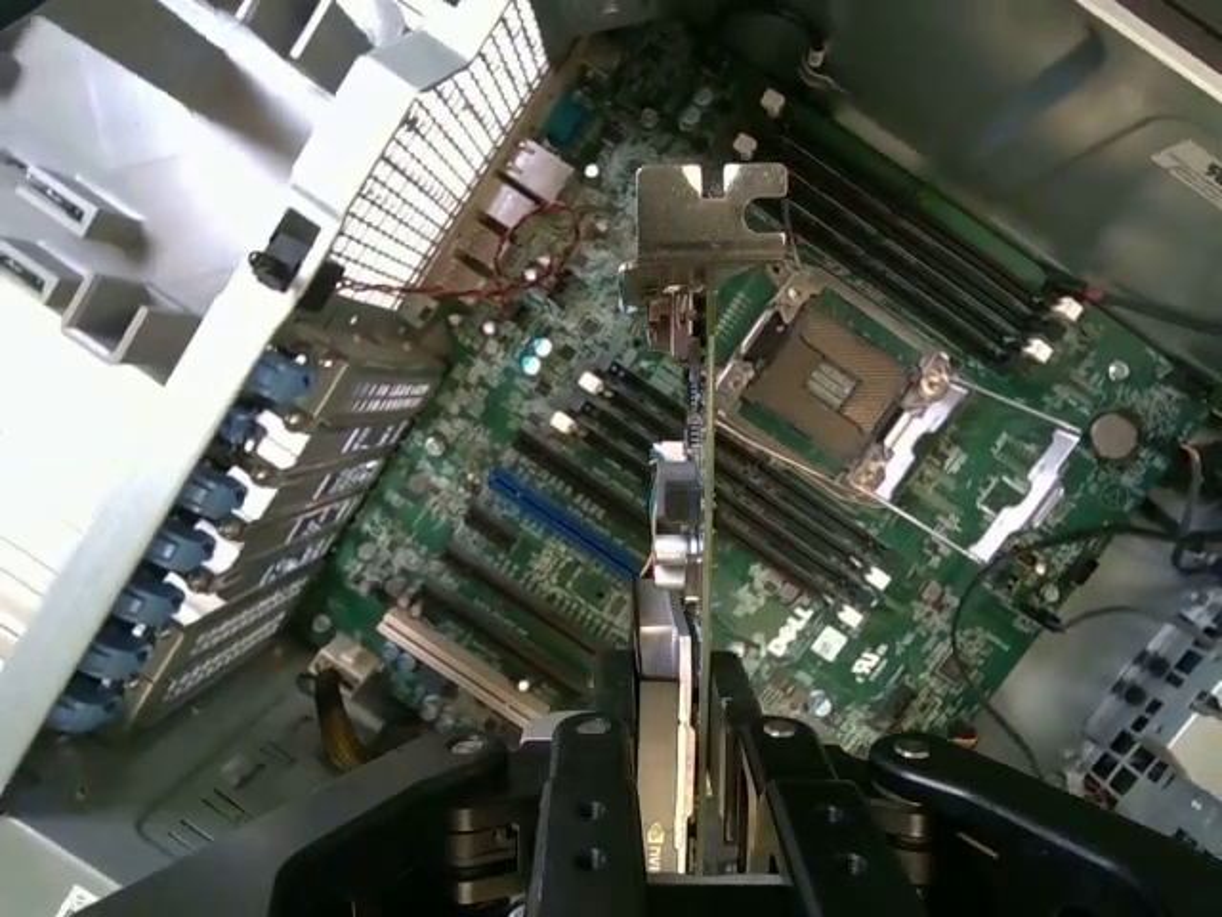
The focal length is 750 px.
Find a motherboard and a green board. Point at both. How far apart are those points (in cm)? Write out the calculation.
Motherboard: at (927, 402), depth ≈ 31.7 cm
Green board: at (842, 682), depth ≈ 33.8 cm
Offset across the image ≈ 12.8 cm
Depth offset = 33.8 - 31.7 = 2.1 cm
Total distance = √(offset across the image² + depth offset²) = √(12.8² + 2.1²) = 13.0 cm
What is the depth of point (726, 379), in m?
0.32
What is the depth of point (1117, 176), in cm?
23.5
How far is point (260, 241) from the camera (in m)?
0.18
